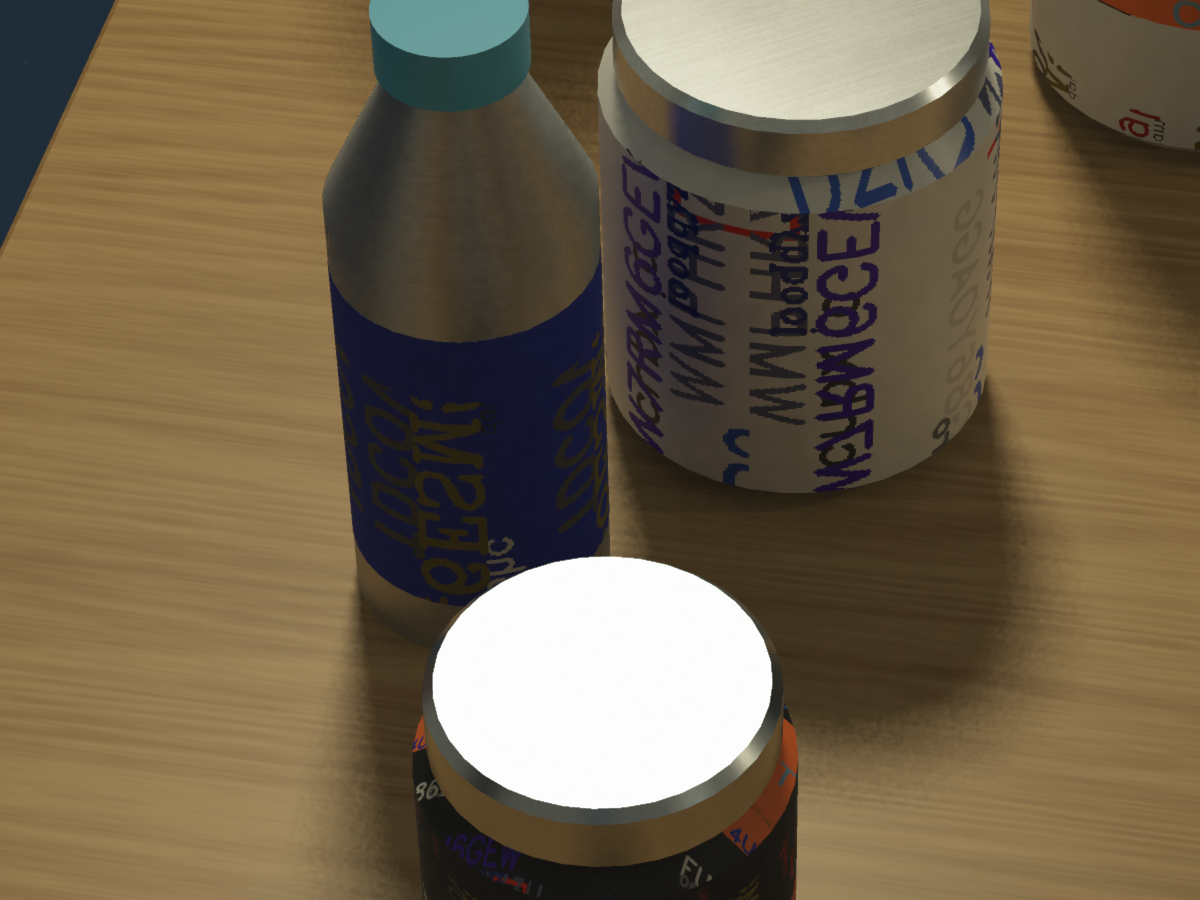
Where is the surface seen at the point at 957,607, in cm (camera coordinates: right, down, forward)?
(7.5, 3.3, 85.6)

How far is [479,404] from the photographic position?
2.619ft

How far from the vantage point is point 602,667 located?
0.712 meters

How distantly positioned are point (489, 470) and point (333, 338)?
4.67 inches

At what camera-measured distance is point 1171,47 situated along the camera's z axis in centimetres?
93.1

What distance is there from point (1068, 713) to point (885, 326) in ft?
0.289

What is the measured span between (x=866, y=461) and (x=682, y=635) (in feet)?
0.528

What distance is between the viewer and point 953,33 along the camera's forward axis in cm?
82.5

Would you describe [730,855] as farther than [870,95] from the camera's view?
No

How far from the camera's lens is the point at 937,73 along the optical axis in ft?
2.677

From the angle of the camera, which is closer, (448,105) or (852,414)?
(448,105)

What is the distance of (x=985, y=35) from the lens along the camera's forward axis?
82.7cm

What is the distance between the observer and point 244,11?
3.298 ft

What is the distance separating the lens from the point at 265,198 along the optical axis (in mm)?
955

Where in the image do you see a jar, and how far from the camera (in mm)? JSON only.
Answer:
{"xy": [798, 231], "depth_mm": 820}

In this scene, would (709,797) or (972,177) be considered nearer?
(709,797)

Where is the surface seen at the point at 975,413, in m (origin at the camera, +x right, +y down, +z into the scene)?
(0.083, -0.008, 0.897)

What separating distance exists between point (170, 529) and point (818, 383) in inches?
5.68
